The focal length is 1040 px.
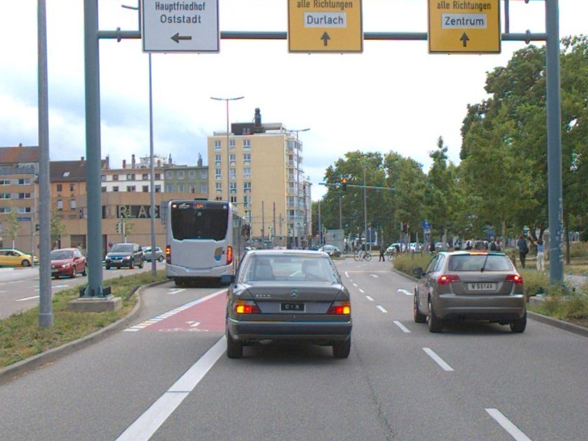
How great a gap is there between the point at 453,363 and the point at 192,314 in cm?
1103

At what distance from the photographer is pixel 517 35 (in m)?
24.3

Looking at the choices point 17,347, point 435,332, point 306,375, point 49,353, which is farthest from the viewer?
point 435,332

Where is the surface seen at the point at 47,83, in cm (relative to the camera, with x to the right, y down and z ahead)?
(-429, -228, 1847)

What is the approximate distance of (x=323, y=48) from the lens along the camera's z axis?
24.0 metres

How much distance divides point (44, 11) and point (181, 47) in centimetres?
551

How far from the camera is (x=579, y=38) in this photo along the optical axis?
176 feet

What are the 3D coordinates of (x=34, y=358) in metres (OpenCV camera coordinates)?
(-3.19, 1.62, 13.00)

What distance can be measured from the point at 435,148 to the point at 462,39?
20823 mm

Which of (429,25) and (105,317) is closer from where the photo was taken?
(105,317)

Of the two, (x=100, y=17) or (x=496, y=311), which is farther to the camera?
(x=100, y=17)

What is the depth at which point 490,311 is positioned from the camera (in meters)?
17.7

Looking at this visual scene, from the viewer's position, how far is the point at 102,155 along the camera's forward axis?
2376cm

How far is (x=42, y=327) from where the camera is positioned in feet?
60.1

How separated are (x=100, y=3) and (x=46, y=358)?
12.3 m

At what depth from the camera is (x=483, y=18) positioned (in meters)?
24.2

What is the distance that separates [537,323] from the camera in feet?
66.1

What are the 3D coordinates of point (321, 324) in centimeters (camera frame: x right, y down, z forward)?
(34, 125, 1308)

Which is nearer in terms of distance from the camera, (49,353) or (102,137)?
(49,353)

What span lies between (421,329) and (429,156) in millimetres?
26687

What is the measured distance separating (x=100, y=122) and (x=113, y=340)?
26.7ft

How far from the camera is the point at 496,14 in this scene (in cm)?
2420

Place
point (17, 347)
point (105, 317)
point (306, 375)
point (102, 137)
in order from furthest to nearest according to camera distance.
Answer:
point (102, 137), point (105, 317), point (17, 347), point (306, 375)
